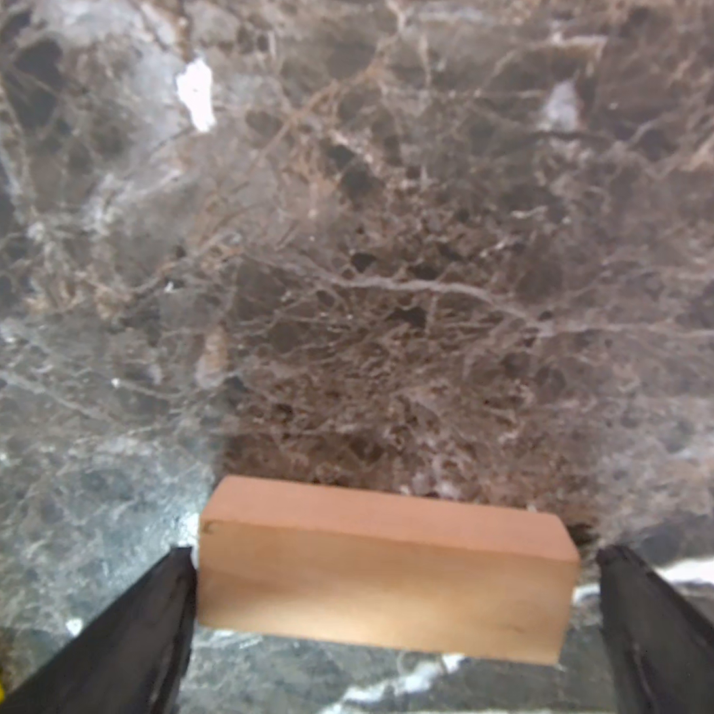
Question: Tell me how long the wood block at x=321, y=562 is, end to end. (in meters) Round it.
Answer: The longest measurement of the wood block at x=321, y=562 is around 0.07 meters.

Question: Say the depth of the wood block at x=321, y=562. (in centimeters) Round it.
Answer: The camera sees the wood block at x=321, y=562 at a depth of 8 centimeters.

